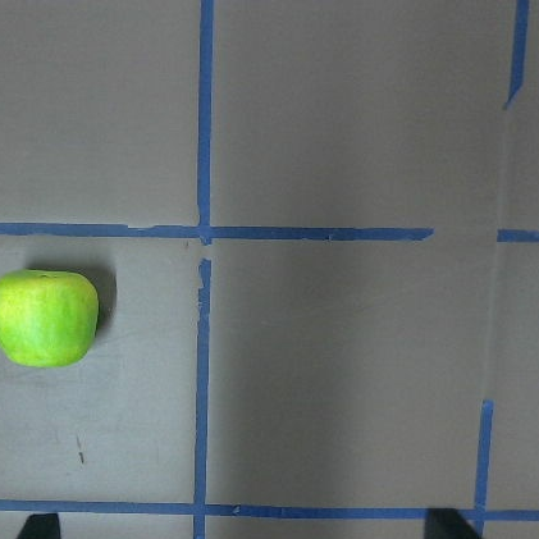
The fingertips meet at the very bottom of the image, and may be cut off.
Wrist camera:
the yellow-green apple lateral offset from jaws (millimeters; use signs: + is right) = -120
TCP to the yellow-green apple along tool axis (millimeters) = 264
vertical error from the gripper axis to the yellow-green apple, wrist view (millimeters; use signs: + is down) = -21
